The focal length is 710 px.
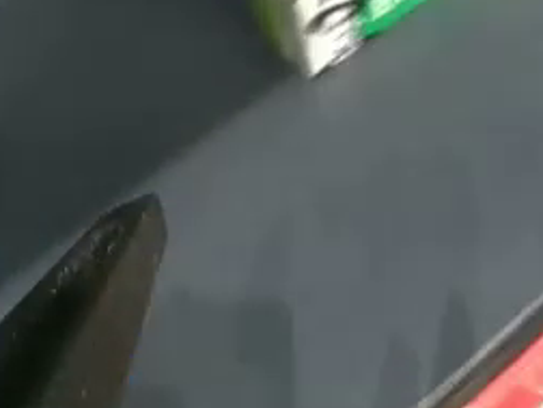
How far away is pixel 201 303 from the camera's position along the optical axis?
0.915 feet

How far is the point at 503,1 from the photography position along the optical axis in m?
0.336

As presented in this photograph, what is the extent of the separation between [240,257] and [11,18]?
0.166 metres

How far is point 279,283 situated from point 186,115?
0.297 feet

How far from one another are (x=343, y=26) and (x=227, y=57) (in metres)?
0.056

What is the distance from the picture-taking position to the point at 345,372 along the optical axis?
10.16 inches

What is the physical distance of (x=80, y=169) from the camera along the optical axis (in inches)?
12.42

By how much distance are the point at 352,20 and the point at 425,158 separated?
70mm

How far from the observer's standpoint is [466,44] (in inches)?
12.83

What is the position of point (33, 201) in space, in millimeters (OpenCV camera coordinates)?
(-97, 0, 311)

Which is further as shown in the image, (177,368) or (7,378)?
(177,368)

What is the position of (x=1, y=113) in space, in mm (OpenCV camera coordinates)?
(-116, -38, 332)

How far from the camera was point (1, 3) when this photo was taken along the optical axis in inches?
14.20

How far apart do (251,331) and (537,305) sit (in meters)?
0.112

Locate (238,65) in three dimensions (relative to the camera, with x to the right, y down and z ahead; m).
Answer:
(-0.014, -0.062, 0.332)

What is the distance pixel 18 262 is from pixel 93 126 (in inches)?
2.64

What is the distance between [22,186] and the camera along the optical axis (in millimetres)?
315

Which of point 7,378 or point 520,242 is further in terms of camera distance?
point 520,242

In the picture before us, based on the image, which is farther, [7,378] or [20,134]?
[20,134]

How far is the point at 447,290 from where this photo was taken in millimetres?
269

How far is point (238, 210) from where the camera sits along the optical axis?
0.973 ft
